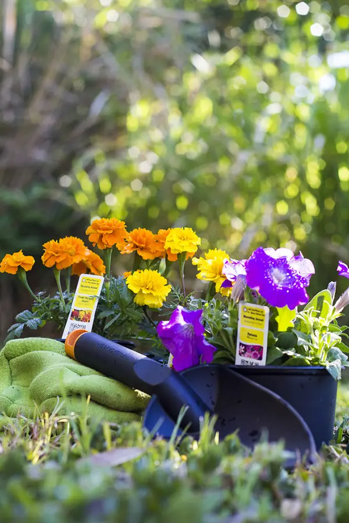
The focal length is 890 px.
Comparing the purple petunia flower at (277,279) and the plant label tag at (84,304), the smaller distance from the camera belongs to the purple petunia flower.
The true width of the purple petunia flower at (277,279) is 7 cm.
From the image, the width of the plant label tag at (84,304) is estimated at 3 cm.
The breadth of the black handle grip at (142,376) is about 3 cm.
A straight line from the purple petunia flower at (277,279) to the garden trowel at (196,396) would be 14 cm long.
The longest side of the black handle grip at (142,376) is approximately 15 cm.
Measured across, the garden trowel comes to 7 cm.
